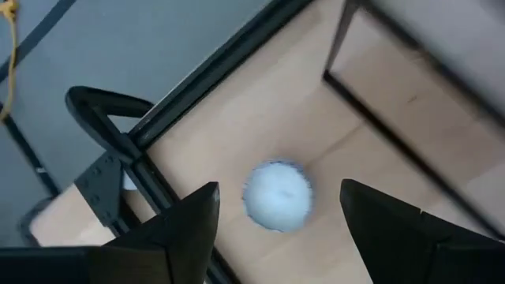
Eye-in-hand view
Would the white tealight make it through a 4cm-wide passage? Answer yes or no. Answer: No.
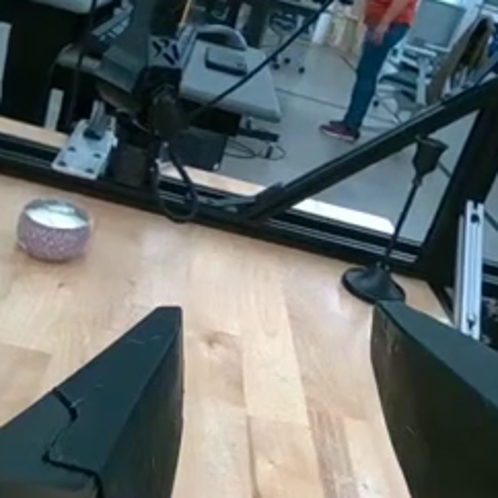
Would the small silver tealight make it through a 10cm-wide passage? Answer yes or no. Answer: Yes.
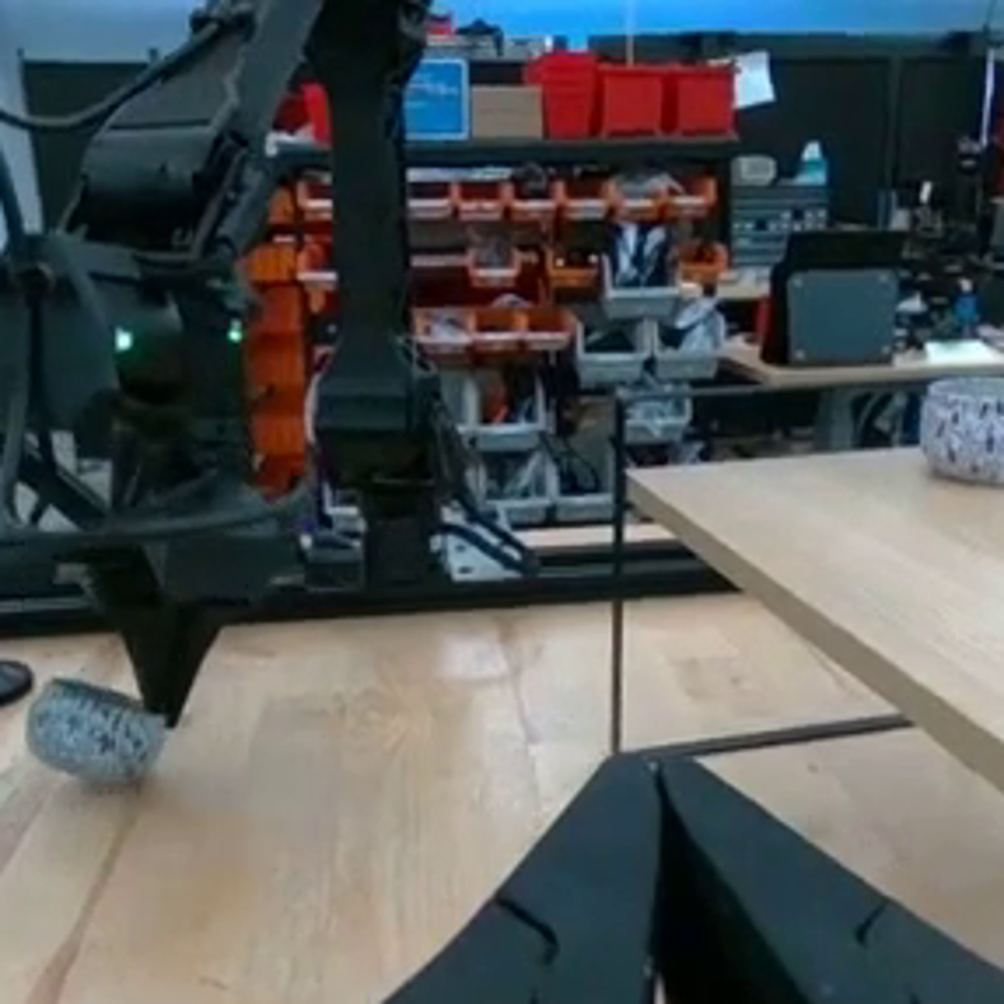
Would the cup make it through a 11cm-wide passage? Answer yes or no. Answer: Yes.
